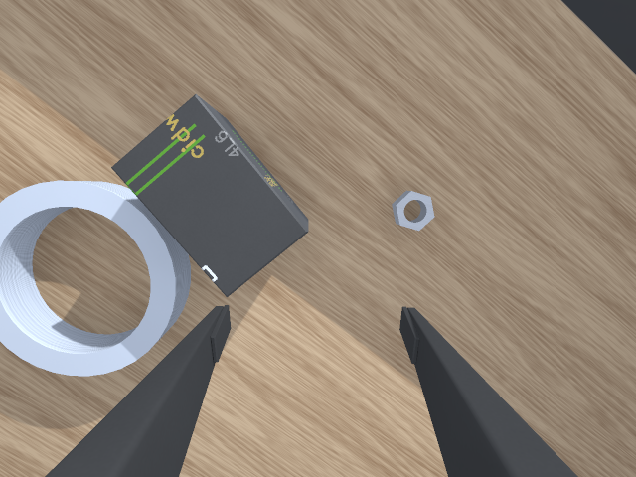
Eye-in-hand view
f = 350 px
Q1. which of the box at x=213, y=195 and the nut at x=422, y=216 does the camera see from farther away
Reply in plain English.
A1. Farther: the nut

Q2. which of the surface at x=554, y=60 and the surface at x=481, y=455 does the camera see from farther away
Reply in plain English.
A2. Farther: the surface at x=554, y=60

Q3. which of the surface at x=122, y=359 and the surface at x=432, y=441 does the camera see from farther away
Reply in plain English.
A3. Farther: the surface at x=432, y=441

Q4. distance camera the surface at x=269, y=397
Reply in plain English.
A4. Around 22 cm.

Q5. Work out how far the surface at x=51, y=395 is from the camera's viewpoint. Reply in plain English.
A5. That's 21 cm.

